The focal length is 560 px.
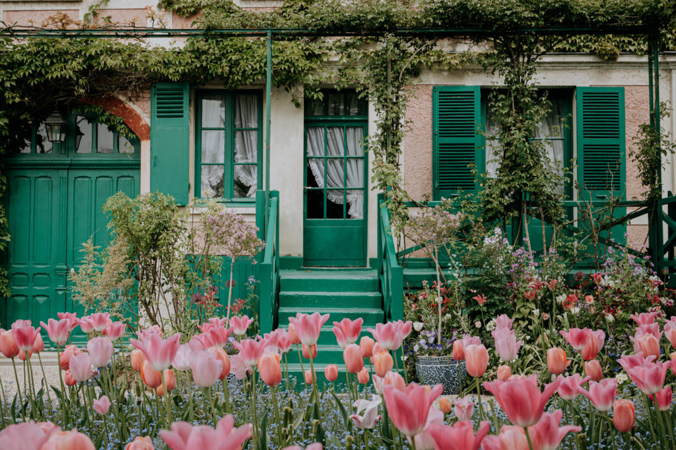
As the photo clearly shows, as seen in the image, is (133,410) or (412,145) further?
(412,145)

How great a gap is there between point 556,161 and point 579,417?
5.00m

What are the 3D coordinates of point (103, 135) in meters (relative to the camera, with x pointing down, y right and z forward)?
(-1.21, -3.16, 7.57)

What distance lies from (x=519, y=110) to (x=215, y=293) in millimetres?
4058

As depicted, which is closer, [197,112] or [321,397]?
[321,397]

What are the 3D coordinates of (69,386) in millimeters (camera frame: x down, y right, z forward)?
(612, -1019, 2135)

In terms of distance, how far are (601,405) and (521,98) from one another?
5.48 metres

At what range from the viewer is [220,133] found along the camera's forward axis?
756 centimetres

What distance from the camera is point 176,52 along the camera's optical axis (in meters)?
7.13

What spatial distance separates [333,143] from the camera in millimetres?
7559

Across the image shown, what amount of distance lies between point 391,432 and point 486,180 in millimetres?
5024

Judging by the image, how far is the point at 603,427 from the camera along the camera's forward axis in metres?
1.95

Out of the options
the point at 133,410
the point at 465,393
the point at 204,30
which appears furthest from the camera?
the point at 204,30

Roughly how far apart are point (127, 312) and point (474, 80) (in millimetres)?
5290

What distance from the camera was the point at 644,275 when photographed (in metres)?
5.25

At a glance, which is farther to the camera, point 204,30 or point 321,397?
point 204,30

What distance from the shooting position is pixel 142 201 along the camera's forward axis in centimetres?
607

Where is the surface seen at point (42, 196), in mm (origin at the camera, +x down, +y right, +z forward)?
(-375, -3906, 7434)

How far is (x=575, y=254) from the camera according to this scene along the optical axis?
591 cm

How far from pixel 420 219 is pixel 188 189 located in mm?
3237

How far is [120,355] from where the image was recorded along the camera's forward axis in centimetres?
547

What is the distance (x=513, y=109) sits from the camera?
6.36 m

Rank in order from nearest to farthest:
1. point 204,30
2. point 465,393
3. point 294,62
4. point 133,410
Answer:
point 465,393 → point 133,410 → point 204,30 → point 294,62
